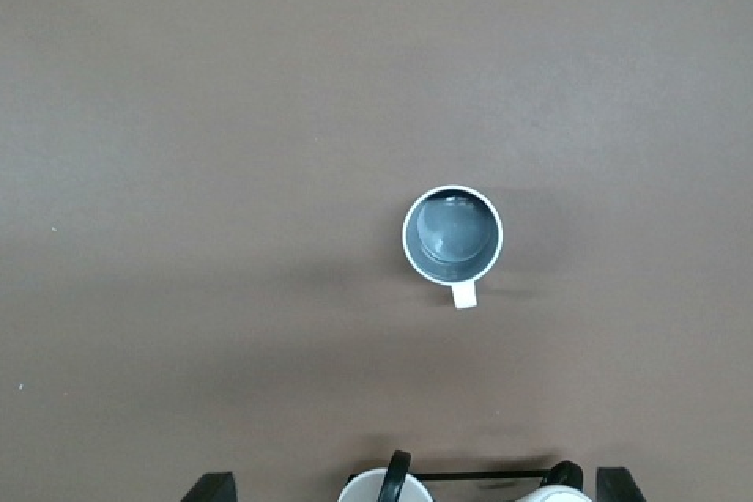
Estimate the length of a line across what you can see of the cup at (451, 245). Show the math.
True size ≈ 9.4 cm
Edge pixels: (425, 275), (490, 203)
Apparent size = sqrt((490 - 425)^2 + (275 - 203)^2) = 97 px
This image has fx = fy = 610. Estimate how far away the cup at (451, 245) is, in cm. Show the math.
Depth = focal length * true size / apparent size = 610 * 9.4 / 97 = 59.1 cm
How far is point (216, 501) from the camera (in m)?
0.14
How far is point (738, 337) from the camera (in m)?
0.60
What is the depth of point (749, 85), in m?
0.57
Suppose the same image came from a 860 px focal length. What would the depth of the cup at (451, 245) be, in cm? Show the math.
Depth = focal length * true size / apparent size = 860 * 9.4 / 97 = 83.3 cm
